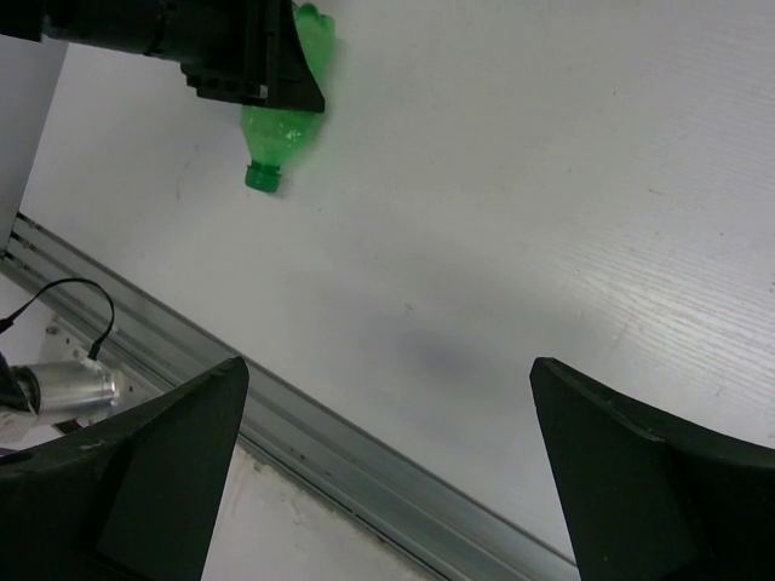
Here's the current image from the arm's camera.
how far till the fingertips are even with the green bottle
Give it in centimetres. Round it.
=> 30 cm
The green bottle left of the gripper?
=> yes
